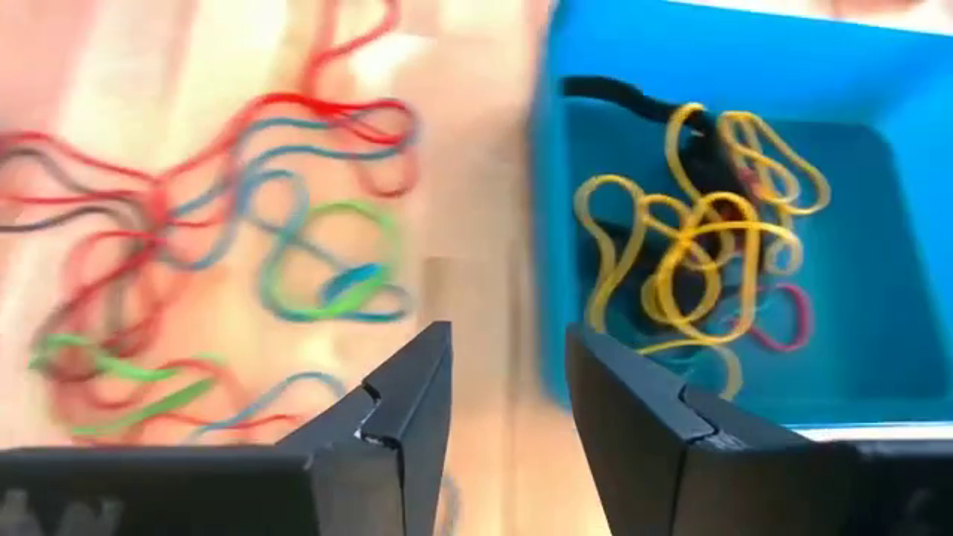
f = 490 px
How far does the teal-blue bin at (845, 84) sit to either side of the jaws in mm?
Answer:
The TCP must translate sideways to align with the teal-blue bin, by 200 millimetres to the right.
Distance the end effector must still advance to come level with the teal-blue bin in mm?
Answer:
Along the tool axis, the teal-blue bin sits beyond the tool tip by 195 millimetres.
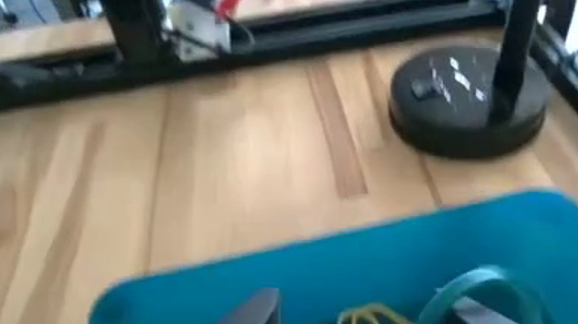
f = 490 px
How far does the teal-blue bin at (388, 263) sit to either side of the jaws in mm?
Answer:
The TCP must translate sideways to align with the teal-blue bin, by 27 millimetres to the right.
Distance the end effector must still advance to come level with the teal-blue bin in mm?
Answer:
Along the tool axis, the teal-blue bin sits beyond the tool tip by 154 millimetres.
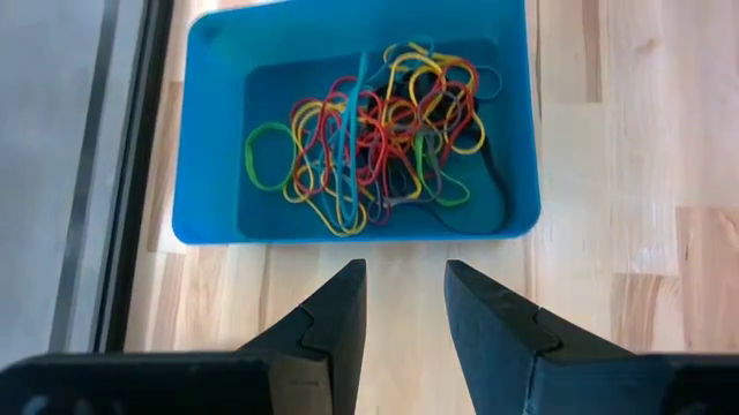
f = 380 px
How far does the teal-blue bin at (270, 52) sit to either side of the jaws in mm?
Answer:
The TCP must translate sideways to align with the teal-blue bin, by 105 millimetres to the left.
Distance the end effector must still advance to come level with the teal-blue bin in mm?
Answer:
Along the tool axis, the teal-blue bin sits beyond the tool tip by 274 millimetres.
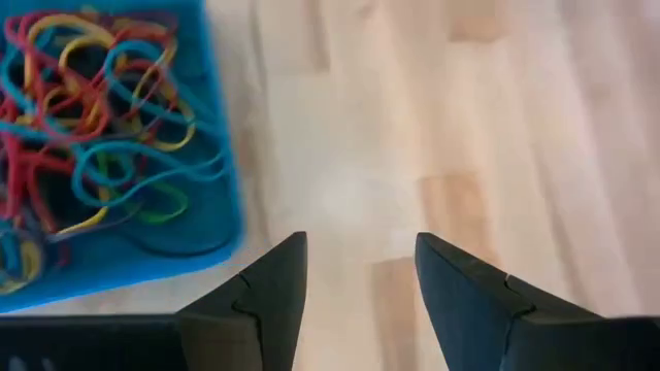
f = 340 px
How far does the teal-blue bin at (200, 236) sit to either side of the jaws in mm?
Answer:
The TCP must translate sideways to align with the teal-blue bin, by 89 millimetres to the left.
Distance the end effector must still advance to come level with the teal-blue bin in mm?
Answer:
Along the tool axis, the teal-blue bin sits beyond the tool tip by 80 millimetres.
